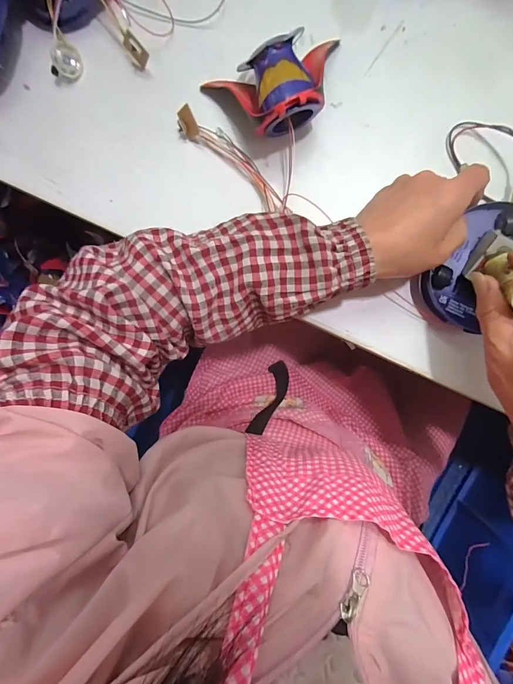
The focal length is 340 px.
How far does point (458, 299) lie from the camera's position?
0.314 metres

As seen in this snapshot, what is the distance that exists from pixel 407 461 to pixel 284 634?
367mm

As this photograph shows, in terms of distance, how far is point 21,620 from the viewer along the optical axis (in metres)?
0.121

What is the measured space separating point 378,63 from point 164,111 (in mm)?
207

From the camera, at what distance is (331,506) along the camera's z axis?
217mm

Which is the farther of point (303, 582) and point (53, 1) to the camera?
point (53, 1)

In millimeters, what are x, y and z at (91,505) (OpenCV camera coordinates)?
(-83, 82, 172)

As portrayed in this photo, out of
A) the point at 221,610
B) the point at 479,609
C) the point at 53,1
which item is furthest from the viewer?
the point at 479,609

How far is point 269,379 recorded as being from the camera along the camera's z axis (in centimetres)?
48.1

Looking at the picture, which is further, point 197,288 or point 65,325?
point 197,288

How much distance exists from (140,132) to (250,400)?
328 millimetres

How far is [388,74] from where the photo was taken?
0.322 meters

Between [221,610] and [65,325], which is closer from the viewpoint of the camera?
[221,610]

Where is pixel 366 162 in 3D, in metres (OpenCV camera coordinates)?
(0.103, -0.169, 0.323)

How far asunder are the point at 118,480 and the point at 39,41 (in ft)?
1.352

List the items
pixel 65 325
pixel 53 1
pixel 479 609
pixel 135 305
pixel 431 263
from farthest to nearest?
pixel 479 609 > pixel 53 1 > pixel 431 263 > pixel 135 305 > pixel 65 325

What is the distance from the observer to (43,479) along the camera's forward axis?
0.157 metres

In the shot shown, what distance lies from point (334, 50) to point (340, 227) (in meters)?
0.194

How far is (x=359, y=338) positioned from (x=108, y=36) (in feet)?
1.221

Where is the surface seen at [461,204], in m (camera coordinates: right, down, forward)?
(0.148, -0.100, 0.249)

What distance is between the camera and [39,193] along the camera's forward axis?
336mm

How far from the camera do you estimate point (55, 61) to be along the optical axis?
1.032 ft

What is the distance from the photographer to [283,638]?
0.173 m
